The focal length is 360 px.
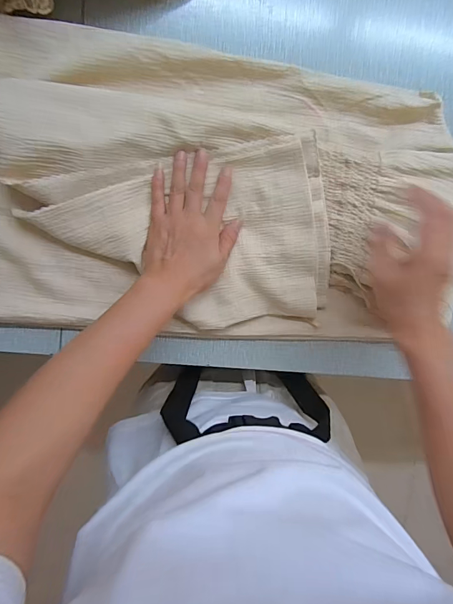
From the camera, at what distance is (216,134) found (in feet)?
1.388

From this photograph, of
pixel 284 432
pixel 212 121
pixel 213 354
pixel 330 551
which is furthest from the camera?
pixel 213 354

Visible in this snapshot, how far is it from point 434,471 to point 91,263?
1.471 ft

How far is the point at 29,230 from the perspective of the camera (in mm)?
447

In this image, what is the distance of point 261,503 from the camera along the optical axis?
10.89 inches

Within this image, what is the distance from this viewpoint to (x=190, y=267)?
41.9 cm

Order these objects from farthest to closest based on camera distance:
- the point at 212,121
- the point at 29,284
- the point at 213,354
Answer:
1. the point at 213,354
2. the point at 29,284
3. the point at 212,121

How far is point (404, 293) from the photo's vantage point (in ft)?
1.171

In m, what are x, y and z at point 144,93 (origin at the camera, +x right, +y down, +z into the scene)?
(-0.097, -0.249, 0.408)

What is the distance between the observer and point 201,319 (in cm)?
46.6

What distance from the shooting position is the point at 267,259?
459mm

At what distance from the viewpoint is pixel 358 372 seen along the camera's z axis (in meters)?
0.531

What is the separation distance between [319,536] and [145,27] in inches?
21.09

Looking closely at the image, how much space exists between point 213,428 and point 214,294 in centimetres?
15.5

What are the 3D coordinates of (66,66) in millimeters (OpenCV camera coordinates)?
(-184, -272, 394)

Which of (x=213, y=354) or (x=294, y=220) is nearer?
(x=294, y=220)

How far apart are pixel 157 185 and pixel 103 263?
0.123 meters

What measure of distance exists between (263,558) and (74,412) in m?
0.183

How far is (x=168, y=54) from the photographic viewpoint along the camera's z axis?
1.291ft

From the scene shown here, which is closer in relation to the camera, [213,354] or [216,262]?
[216,262]

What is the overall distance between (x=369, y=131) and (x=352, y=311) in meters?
0.241

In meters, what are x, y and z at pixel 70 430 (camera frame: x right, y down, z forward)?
(-0.128, 0.103, 0.322)
